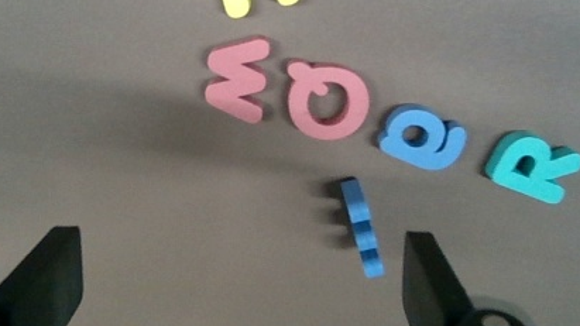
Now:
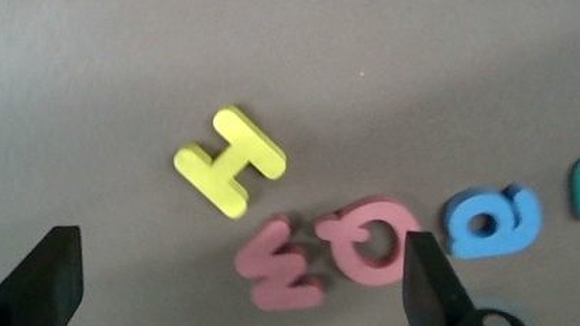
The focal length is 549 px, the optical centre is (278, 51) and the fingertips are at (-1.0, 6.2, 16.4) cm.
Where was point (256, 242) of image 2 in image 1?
[236, 48]
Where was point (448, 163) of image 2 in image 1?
[418, 75]
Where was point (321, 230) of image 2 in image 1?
[291, 68]
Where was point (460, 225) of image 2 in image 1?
[398, 126]
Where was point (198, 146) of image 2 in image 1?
out of view
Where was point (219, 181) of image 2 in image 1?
out of view
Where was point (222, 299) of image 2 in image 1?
[180, 77]
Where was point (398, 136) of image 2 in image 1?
[395, 31]
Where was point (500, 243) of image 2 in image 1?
[418, 156]
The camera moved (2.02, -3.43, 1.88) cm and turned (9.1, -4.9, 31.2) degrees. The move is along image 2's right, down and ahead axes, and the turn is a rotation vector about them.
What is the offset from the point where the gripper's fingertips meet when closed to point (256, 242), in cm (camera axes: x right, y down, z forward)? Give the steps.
Match in image 1: (236, 48)
Lens distortion: small
Without the rotation = (236, 48) rotated by (-9.1, 4.9, -31.2) degrees = (309, 142)
Parallax in y = 142 - 242 = -100 px
Pixels from centre = 142 - 51 = 91 px
Depth = (focal length * move down - pixels from centre * move ahead) / parallax = (549 * (-3.43) - 91 * 1.88) / (-100) = (-1883.07 - 171.08) / (-100) = -2054.15 / (-100) = 20.5 cm
Right of the camera = (x - centre x) * depth / focal length = (256 - 278) * 20.5 / 549 = -0.8 cm
Down from the camera = (y - centre y) * depth / focal length = (242 - 51) * 20.5 / 549 = 7.1 cm
From the fingertips = (right, down, depth) - fingertips = (-0.8, 7.1, 20.5) - (-1.0, 6.2, 16.4) = (0.2, 0.9, 4.1) cm
If I closed now, would that point be between the fingertips? no
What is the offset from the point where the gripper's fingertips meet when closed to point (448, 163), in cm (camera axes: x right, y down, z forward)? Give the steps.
Match in image 1: (418, 75)
Lens distortion: small
Without the rotation = (418, 75) rotated by (-9.1, 4.9, -31.2) degrees = (484, 69)
Parallax in y = 69 - 163 = -94 px
Pixels from centre = 69 - 51 = 18 px
Depth = (focal length * move down - pixels from centre * move ahead) / parallax = (549 * (-3.43) - 18 * 1.88) / (-94) = (-1883.07 - 33.84) / (-94) = -1916.91 / (-94) = 20.4 cm
Right of the camera = (x - centre x) * depth / focal length = (448 - 278) * 20.4 / 549 = 6.3 cm
Down from the camera = (y - centre y) * depth / focal length = (163 - 51) * 20.4 / 549 = 4.2 cm
From the fingertips = (right, down, depth) - fingertips = (6.3, 4.2, 20.4) - (-1.0, 6.2, 16.4) = (7.3, -2.0, 4.0) cm
If I closed now, would that point be between the fingertips? no
